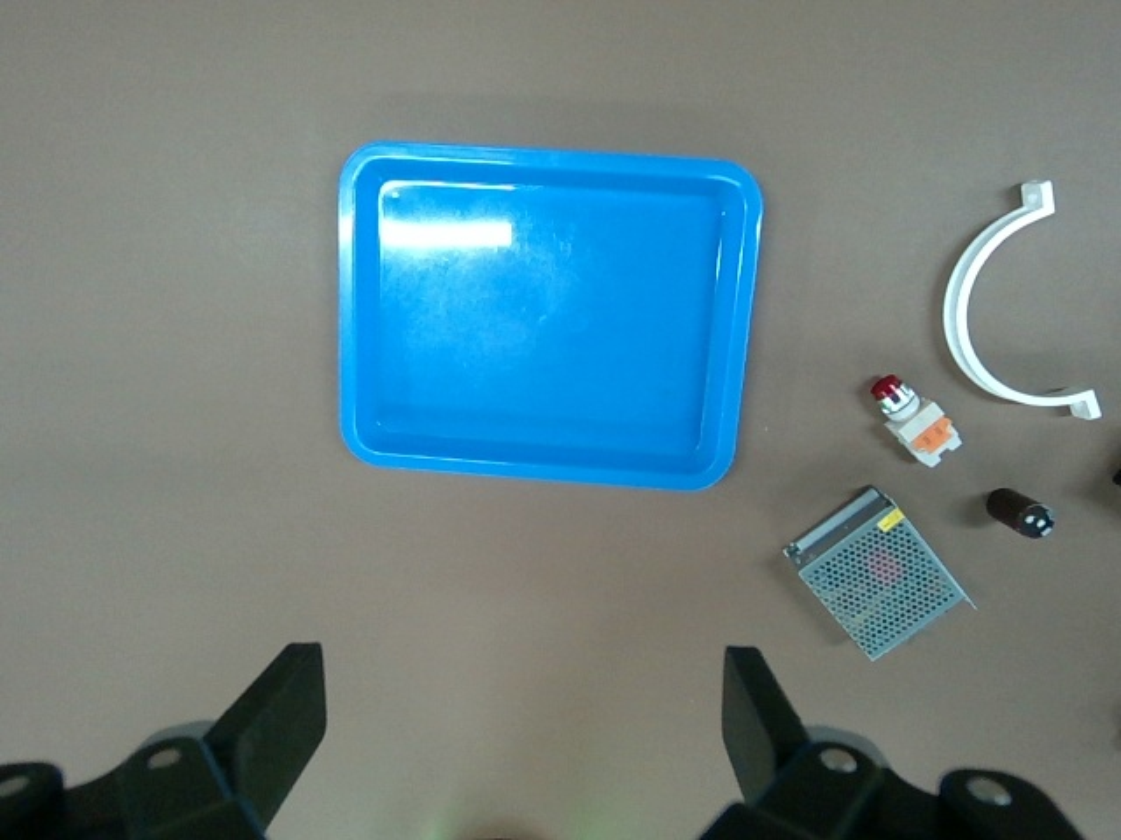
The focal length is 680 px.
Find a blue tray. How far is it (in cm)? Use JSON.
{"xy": [545, 158], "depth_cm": 51.8}
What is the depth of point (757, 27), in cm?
52.2
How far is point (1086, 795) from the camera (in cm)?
64.8
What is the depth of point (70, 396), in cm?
61.2
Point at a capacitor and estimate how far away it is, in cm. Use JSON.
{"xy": [1020, 511], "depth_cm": 54.9}
